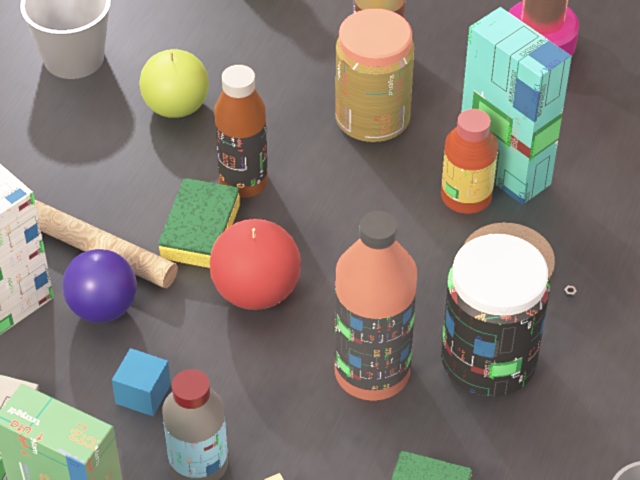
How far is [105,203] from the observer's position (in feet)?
5.233

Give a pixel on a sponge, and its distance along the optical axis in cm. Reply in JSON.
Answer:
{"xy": [198, 221], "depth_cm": 154.7}

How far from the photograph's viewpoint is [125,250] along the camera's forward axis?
1523mm

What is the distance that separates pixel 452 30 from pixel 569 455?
54.1 centimetres

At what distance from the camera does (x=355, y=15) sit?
1594 mm

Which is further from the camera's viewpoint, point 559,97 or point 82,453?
point 559,97

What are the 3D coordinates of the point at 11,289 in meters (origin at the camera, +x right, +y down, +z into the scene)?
(-0.275, 0.044, 1.465)

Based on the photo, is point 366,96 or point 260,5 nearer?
point 366,96

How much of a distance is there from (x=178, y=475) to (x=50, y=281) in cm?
23.6

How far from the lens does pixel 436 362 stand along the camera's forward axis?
57.95 inches

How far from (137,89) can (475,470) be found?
56.1 centimetres

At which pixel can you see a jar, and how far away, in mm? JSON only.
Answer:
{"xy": [374, 75], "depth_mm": 1571}

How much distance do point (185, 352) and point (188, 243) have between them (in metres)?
0.110

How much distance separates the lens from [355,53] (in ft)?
5.125

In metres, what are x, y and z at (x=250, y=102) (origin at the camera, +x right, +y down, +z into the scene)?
(-0.064, -0.127, 1.518)

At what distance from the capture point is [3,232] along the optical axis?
141.0 cm

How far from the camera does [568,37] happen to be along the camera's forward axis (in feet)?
5.574

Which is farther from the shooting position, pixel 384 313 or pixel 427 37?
pixel 427 37

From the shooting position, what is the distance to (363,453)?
1410 millimetres
